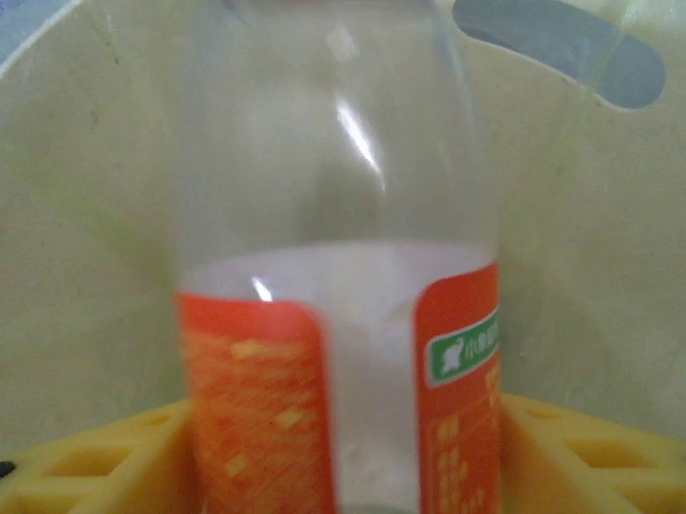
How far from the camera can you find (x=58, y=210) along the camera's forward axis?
147mm

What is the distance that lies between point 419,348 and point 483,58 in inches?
7.03

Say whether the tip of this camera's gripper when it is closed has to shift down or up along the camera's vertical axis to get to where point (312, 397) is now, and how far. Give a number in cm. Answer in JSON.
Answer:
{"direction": "up", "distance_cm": 1.7}

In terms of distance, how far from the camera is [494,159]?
9.26 inches

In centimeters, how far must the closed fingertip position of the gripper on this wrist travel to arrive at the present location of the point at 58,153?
13.1

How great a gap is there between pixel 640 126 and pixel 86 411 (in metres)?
0.251

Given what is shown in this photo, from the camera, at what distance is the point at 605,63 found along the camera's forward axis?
0.163m

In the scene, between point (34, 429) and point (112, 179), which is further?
point (112, 179)

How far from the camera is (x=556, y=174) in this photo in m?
0.213

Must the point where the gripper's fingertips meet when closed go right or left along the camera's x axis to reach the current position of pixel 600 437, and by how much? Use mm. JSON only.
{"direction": "right", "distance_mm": 42}

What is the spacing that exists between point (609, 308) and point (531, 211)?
0.223 feet

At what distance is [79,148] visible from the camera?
0.148 m

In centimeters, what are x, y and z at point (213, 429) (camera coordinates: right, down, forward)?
(-1.9, 2.6, 6.2)

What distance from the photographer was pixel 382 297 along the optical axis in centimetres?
5.6

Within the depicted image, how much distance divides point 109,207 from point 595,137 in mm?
212

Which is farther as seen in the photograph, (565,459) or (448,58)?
(448,58)

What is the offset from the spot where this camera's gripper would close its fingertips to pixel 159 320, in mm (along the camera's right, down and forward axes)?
(-95, -3, 119)

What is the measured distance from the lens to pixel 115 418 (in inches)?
7.11

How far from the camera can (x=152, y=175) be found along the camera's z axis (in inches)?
7.20

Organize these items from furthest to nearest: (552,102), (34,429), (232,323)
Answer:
(552,102)
(34,429)
(232,323)

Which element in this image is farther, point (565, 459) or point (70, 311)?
point (70, 311)

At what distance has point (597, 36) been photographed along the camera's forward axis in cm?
15.8

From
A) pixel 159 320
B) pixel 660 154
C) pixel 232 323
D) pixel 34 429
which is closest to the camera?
pixel 232 323

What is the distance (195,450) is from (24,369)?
0.104 metres

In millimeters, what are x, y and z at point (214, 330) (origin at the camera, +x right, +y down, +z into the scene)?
(-18, 10, 59)

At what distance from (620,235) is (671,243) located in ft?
0.083

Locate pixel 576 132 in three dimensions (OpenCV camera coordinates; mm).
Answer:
(107, -58, 191)
